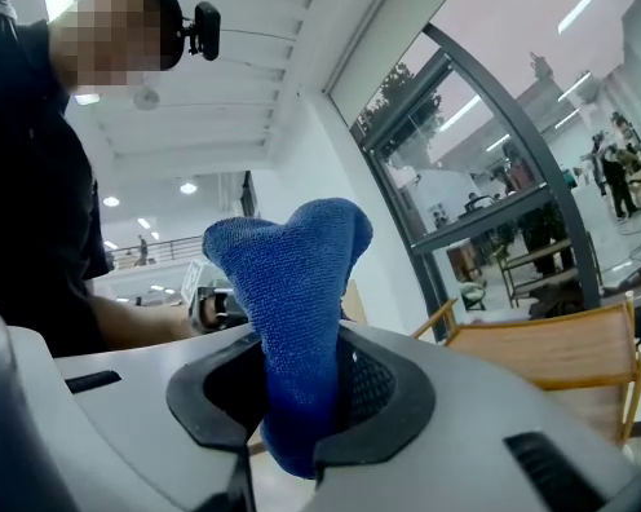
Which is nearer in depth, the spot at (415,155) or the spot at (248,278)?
It's the spot at (248,278).

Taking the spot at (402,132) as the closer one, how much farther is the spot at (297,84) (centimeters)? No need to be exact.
Estimated 23 centimeters.

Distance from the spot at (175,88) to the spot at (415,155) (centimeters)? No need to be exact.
The distance is about 202 centimeters.

